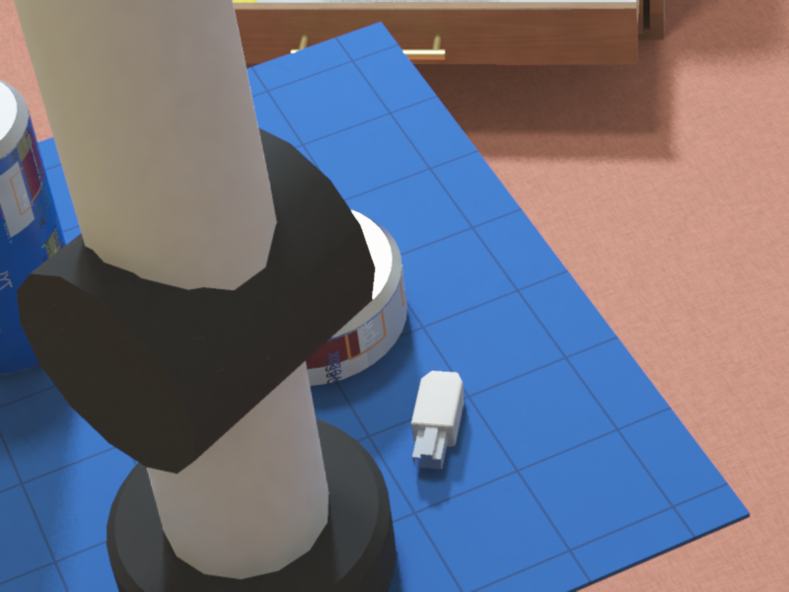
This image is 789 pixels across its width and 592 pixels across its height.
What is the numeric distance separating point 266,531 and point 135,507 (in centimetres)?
7.0

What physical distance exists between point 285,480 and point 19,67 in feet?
6.043

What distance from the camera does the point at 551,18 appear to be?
2.220 meters

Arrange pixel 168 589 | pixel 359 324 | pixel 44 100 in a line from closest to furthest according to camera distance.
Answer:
pixel 44 100
pixel 168 589
pixel 359 324

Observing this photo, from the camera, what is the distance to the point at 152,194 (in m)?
0.653

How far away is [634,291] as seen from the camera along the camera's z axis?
7.129 ft

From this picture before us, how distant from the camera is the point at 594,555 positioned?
0.825 m

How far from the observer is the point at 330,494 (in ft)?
2.669

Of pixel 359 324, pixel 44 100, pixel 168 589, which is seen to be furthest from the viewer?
pixel 359 324

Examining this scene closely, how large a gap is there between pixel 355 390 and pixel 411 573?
10.1cm

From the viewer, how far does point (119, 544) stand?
806mm

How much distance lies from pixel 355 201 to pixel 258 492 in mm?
253

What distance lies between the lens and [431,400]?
872 millimetres

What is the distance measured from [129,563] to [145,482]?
0.039m

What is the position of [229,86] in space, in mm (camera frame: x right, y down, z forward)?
(-50, -64, 645)

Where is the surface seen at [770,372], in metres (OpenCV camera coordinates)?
(0.370, 0.075, 2.079)

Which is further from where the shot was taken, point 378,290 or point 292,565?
point 378,290

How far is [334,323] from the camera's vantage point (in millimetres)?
728

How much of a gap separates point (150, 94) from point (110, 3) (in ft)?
0.115

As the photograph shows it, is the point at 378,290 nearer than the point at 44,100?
No

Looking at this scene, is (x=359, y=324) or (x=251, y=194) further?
(x=359, y=324)

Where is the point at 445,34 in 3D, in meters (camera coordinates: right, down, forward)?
(0.054, -0.279, 2.252)

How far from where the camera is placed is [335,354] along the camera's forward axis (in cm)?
88.5
